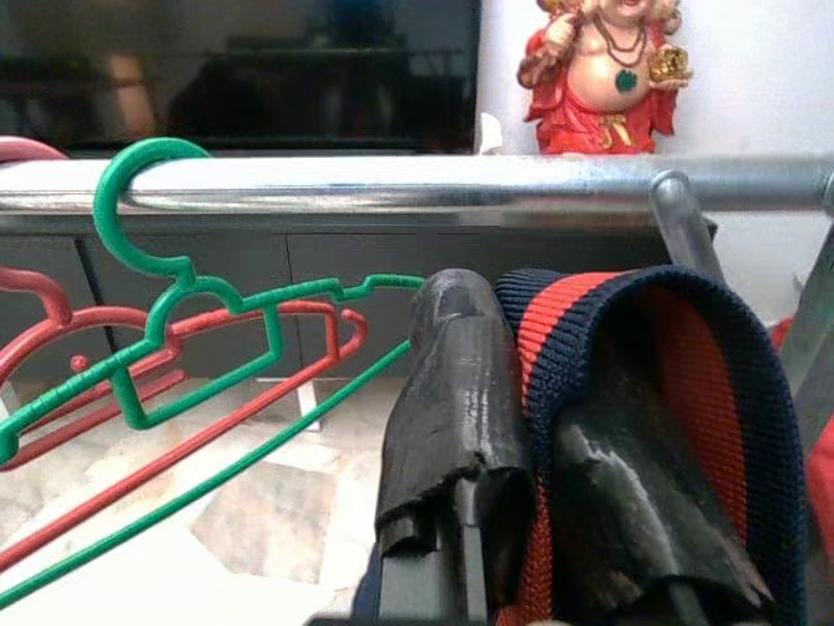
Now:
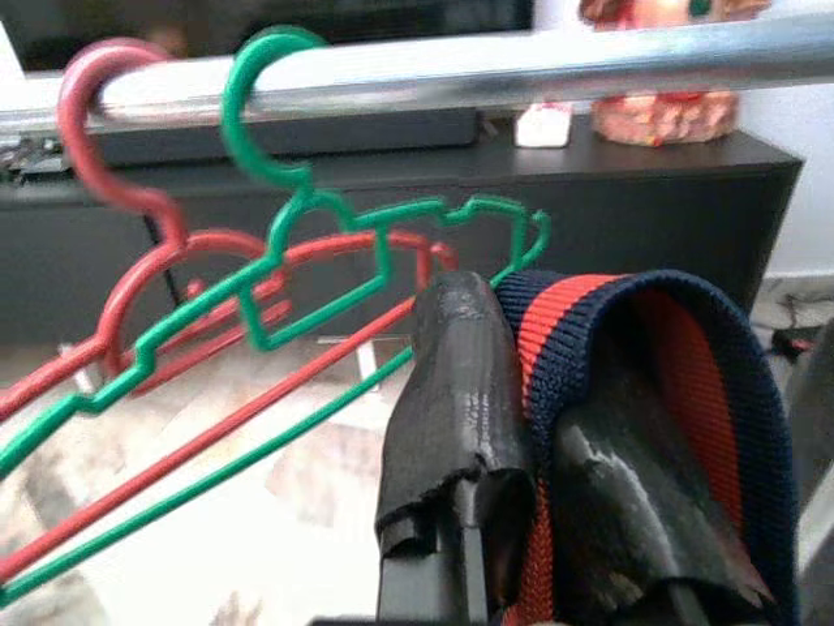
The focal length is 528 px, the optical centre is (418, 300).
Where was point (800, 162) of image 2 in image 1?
[715, 226]
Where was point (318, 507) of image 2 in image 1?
[248, 554]
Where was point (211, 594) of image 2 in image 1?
out of view
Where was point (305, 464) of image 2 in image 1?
[238, 508]
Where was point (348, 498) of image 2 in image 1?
[280, 544]
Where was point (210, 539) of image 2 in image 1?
[129, 589]
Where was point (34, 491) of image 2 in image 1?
out of view
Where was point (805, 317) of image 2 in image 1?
hidden
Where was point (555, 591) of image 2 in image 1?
on the gripper
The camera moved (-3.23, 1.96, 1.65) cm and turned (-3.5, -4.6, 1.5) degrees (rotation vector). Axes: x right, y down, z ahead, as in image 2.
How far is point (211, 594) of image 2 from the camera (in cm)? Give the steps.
Same point in image 1: out of view, so can't triangulate
Depth by eye: about 86.1 cm
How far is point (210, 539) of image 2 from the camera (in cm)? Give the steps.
Same point in image 1: (129, 589)
Lens distortion: small
With the camera's turn undone = (129, 589) rotated by (3.5, 4.6, -1.5) degrees = (196, 545)
Shift in x = 196 - 210 = -14 px
Pixels from centre = 196 - 418 = -222 px
Depth = (focal length * move right - pixels from centre * move ahead) / shift = (528 * (-3.23) - (-222) * 1.65) / (-14) = (-1705.44 - (-366.3)) / (-14) = -1339.14 / (-14) = 95.7 cm
